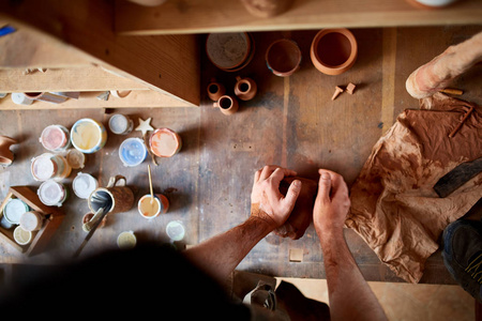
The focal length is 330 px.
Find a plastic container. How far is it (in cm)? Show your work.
Location: (49, 167)
Endpoints: (30, 167), (71, 167)
Apparent span = 71 - 30 = 41 px
Physical span: about 10.1 cm
Distance = focal length * physical span / apparent span = 330 * 10.1 / 41 = 81.3 cm
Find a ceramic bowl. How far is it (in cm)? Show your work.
Location: (333, 50)
Endpoints: (315, 65), (354, 35)
Apparent span = sqrt((354 - 315)^2 + (65 - 35)^2) = 49 px
Physical span: about 10.7 cm
Distance = focal length * physical span / apparent span = 330 * 10.7 / 49 = 72.1 cm
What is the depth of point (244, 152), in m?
0.776
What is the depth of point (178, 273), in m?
0.401
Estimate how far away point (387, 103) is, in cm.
72.0
